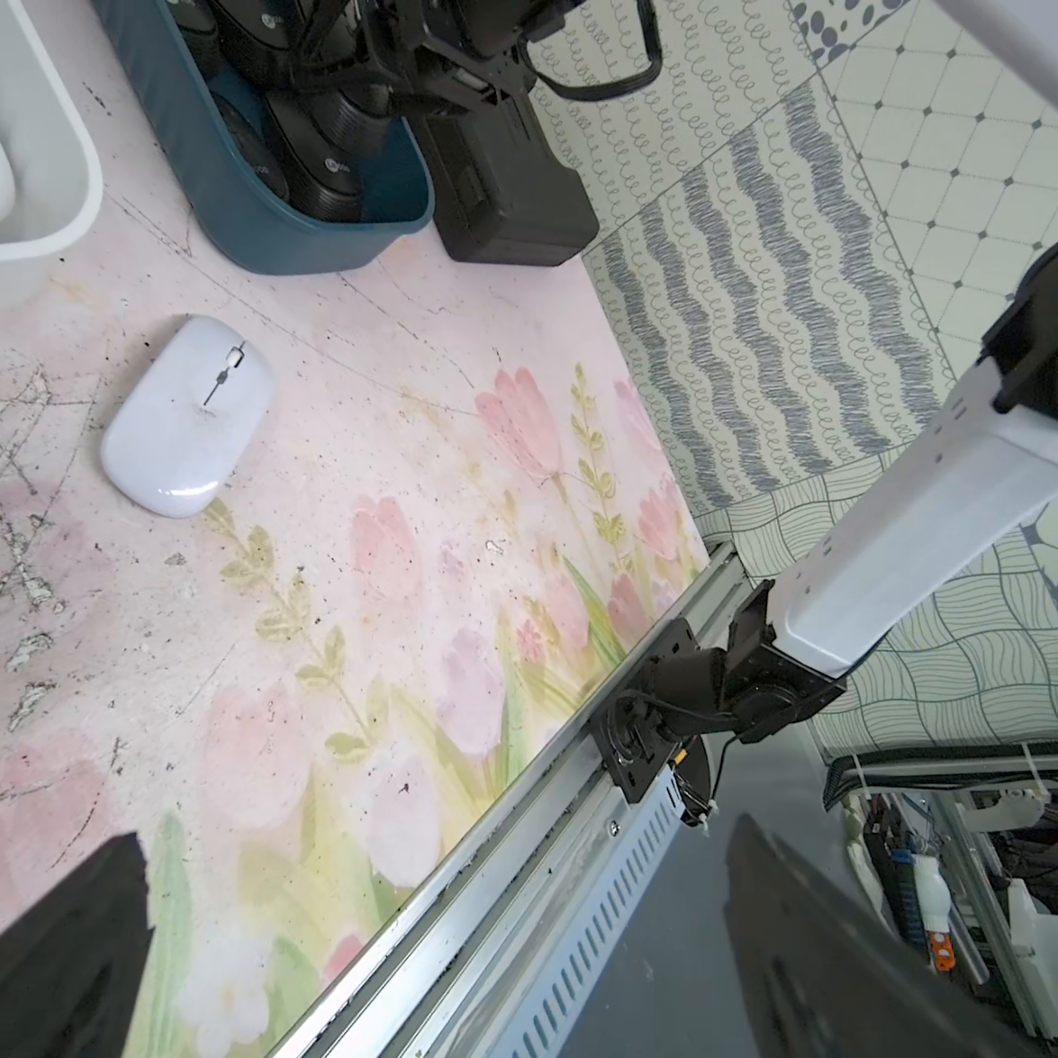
I'd like the real length of the white mouse at (179, 433), please. Answer: That's around 103 mm.
Checking: how far is the white mouse at (179, 433) from my camera right now? Answer: 289 mm from the camera.
